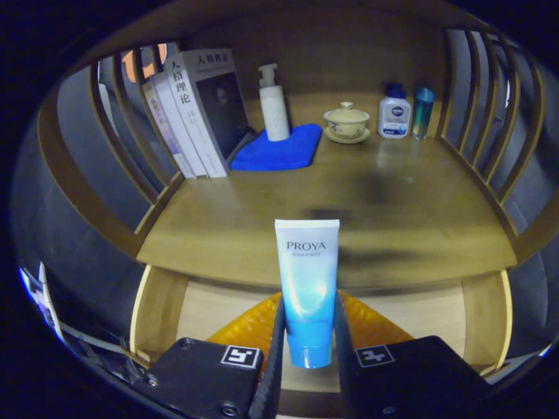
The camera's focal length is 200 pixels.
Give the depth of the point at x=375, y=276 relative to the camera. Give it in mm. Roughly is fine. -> 162 mm
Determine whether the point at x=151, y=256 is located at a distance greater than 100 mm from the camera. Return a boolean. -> true
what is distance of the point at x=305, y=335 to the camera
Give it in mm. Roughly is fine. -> 106 mm
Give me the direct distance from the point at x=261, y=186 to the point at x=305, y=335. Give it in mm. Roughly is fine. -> 234 mm
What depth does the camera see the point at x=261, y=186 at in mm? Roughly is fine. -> 295 mm
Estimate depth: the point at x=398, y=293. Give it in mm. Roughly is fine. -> 239 mm
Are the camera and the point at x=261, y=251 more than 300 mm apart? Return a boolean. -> false
